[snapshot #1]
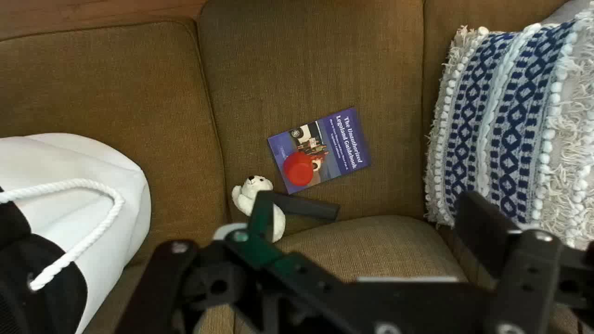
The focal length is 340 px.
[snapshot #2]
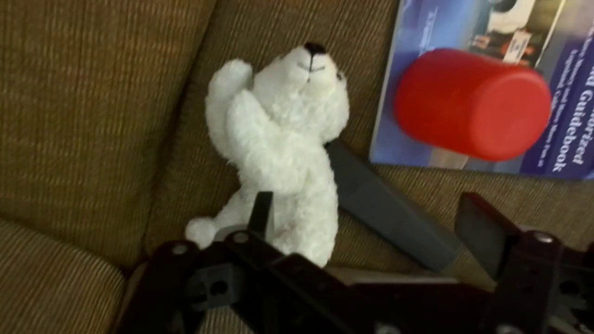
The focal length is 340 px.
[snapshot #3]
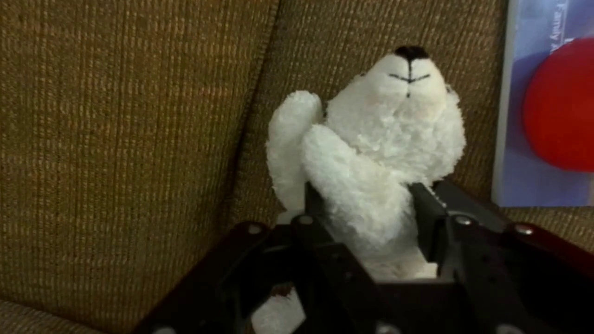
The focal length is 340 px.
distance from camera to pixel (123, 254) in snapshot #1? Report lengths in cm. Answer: 67.5 centimeters.
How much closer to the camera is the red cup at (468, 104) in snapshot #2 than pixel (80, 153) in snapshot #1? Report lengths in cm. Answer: 50.4 centimeters.
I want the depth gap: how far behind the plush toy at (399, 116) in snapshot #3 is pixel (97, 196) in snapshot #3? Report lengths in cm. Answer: 5.5 centimeters.
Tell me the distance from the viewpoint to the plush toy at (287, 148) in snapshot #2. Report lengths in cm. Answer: 21.6 centimeters.
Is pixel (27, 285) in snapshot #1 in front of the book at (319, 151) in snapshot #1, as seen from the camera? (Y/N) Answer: Y.
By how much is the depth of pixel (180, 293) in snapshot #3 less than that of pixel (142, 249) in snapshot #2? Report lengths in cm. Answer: 22.9 centimeters.
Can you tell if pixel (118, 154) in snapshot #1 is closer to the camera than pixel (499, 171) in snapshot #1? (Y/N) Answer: N.
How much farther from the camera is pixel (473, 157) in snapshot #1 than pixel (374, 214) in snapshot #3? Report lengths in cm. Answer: 57.1 centimeters.
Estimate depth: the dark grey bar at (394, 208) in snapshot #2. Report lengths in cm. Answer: 29.5 centimeters.
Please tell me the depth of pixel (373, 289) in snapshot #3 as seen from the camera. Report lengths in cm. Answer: 8.2 centimeters.
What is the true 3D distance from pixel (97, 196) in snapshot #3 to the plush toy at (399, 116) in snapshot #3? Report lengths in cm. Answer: 17.9 centimeters.
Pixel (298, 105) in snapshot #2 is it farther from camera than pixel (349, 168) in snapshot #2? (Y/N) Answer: N.
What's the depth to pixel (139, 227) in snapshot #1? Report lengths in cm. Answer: 78.7 centimeters.
